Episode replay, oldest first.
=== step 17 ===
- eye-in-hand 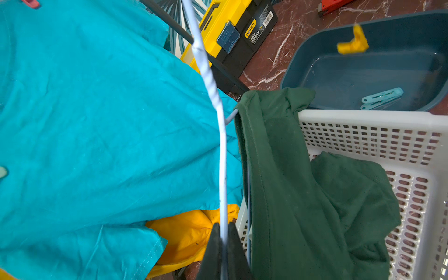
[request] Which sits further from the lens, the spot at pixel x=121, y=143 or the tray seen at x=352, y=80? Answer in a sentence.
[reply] Between the tray seen at x=352, y=80 and the spot at pixel x=121, y=143, the more distant from the lens is the tray seen at x=352, y=80.
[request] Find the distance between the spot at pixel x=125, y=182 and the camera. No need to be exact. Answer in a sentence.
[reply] From the look of it, the spot at pixel x=125, y=182 is 264 mm from the camera.
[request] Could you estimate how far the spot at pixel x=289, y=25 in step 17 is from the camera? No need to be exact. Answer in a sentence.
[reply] The depth of the spot at pixel x=289, y=25 in step 17 is 509 mm.
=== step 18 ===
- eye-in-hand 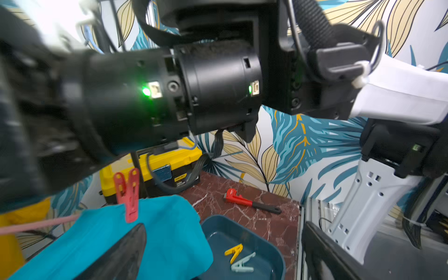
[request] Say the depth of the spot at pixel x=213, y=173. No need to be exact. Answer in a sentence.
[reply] The distance from the camera to the spot at pixel x=213, y=173 is 856 mm.
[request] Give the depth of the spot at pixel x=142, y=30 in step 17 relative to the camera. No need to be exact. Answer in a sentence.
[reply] The camera is separated from the spot at pixel x=142, y=30 in step 17 by 339 mm.
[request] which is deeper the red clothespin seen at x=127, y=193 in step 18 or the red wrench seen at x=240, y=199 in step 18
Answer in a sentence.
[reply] Between the red clothespin seen at x=127, y=193 in step 18 and the red wrench seen at x=240, y=199 in step 18, the object deeper in the scene is the red wrench.
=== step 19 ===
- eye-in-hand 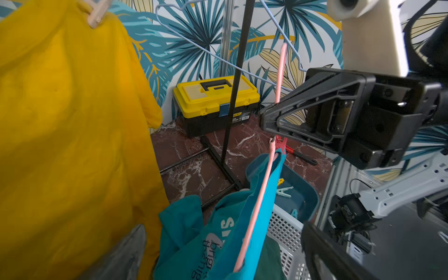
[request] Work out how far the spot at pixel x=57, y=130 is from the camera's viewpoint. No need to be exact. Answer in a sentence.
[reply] Looking through the camera, the spot at pixel x=57, y=130 is about 162 mm away.
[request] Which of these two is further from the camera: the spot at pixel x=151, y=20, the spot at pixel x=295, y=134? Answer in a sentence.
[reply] Out of the spot at pixel x=151, y=20 and the spot at pixel x=295, y=134, the one further from the camera is the spot at pixel x=151, y=20.
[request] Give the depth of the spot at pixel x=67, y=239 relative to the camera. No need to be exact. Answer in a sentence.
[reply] Seen from the camera, the spot at pixel x=67, y=239 lies at a depth of 197 mm.
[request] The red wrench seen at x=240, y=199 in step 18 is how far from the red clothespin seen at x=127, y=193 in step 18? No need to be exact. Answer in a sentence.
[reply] The estimated distance from the red wrench seen at x=240, y=199 in step 18 to the red clothespin seen at x=127, y=193 in step 18 is 508 mm.
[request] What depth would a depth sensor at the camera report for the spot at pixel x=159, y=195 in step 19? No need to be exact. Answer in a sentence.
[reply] The camera is separated from the spot at pixel x=159, y=195 in step 19 by 500 mm.
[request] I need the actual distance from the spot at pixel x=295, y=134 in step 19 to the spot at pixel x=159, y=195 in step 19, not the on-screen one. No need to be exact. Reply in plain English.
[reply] Straight-line distance, the spot at pixel x=295, y=134 in step 19 to the spot at pixel x=159, y=195 in step 19: 476 mm.
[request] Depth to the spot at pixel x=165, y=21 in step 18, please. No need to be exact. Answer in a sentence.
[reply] In camera coordinates, the spot at pixel x=165, y=21 in step 18 has a depth of 93 mm.
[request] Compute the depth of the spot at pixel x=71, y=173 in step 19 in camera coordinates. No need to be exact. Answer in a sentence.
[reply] The depth of the spot at pixel x=71, y=173 in step 19 is 184 mm.
